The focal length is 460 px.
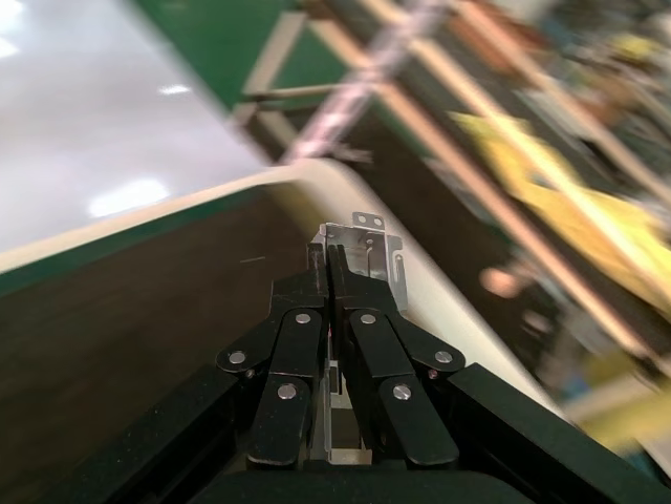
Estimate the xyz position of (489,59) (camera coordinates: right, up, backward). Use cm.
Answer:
(48.9, 61.8, -150.7)

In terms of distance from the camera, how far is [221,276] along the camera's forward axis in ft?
1.150

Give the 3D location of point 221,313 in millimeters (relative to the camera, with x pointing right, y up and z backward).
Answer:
(-85, -46, -333)

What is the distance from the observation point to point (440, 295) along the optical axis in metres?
0.573

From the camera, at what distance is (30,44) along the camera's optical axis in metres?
0.509

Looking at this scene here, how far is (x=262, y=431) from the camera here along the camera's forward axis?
83 millimetres

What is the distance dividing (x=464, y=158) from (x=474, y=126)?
69 mm

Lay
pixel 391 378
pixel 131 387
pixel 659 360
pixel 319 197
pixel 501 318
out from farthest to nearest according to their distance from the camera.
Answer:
pixel 501 318 > pixel 659 360 > pixel 319 197 > pixel 131 387 > pixel 391 378

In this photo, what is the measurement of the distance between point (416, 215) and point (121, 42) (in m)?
0.974

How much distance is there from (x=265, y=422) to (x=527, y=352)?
134.9cm

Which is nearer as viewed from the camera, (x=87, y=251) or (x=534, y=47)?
(x=87, y=251)

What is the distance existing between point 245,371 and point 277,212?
0.331 metres

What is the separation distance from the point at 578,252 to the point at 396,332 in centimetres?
92.1

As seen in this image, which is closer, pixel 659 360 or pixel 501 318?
pixel 659 360

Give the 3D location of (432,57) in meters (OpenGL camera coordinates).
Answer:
(0.193, 0.393, -0.940)

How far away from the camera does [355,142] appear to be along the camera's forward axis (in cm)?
142.8

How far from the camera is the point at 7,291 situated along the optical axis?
25.9cm

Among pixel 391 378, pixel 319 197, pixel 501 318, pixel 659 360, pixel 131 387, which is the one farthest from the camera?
pixel 501 318

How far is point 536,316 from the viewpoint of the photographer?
141.7cm

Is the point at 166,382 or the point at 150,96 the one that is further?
the point at 150,96

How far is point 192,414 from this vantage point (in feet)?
0.282

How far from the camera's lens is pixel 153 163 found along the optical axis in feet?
1.762

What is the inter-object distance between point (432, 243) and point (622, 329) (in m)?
0.555
